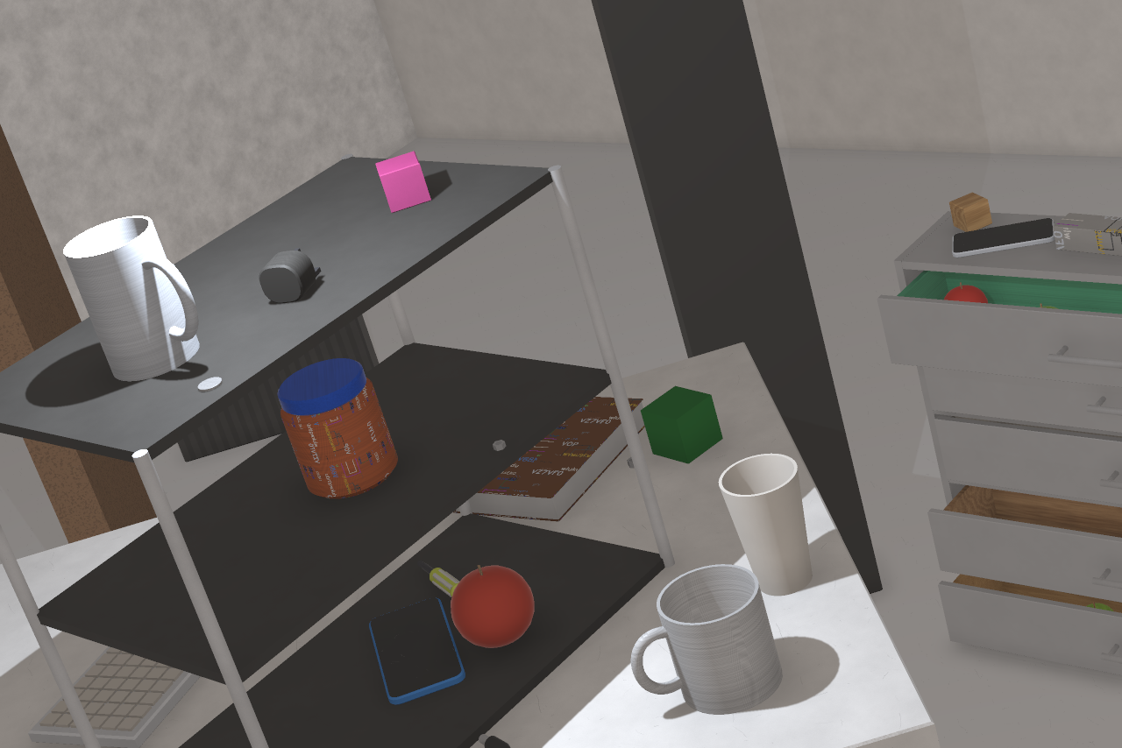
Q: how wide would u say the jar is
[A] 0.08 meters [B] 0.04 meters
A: [A]
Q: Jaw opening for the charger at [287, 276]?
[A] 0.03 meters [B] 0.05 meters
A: [B]
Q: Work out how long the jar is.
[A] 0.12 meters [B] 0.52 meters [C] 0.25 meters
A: [A]
